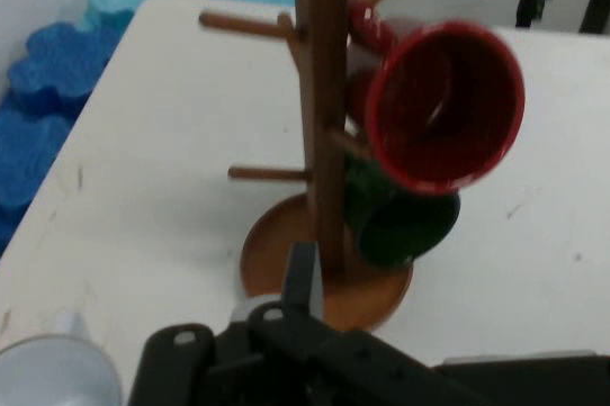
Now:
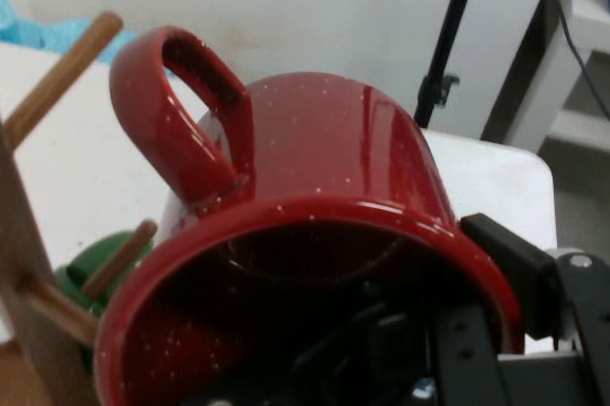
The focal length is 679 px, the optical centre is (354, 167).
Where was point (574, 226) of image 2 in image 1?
out of view
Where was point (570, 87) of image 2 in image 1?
out of view
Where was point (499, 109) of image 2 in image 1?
hidden
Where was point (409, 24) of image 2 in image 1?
out of view
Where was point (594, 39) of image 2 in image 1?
out of view
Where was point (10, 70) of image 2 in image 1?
hidden
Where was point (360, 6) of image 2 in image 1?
out of view
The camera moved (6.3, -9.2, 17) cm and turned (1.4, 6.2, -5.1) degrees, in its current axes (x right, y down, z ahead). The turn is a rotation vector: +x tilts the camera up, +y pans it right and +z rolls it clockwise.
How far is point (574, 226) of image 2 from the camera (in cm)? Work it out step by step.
In image 1: out of view, so can't triangulate
Estimated depth: about 133.8 cm
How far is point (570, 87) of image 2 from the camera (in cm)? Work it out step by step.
In image 1: out of view, so can't triangulate
Estimated depth: about 108.9 cm
